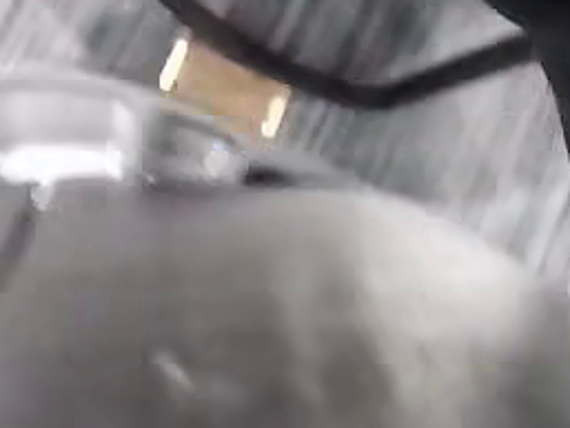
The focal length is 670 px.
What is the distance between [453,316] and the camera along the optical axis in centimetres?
20.6

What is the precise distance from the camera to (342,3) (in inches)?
23.49

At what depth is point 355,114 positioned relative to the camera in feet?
1.98

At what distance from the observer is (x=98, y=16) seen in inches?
21.45

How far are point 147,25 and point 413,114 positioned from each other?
0.831 ft

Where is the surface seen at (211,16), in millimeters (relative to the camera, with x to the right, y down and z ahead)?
(-64, -172, 566)

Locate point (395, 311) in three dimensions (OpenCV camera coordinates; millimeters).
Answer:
(32, 28, 205)

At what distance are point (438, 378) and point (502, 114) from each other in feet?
1.65

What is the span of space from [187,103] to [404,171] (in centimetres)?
20.6

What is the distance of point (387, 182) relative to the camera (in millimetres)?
614

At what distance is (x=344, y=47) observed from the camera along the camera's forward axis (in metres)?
0.60

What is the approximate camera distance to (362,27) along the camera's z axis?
60.2 cm

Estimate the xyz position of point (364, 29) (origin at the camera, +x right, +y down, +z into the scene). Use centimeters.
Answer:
(7.2, -16.8, 60.2)

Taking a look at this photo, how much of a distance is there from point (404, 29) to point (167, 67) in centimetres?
22.2

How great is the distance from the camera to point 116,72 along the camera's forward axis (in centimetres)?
55.0

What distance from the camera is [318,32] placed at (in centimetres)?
59.2
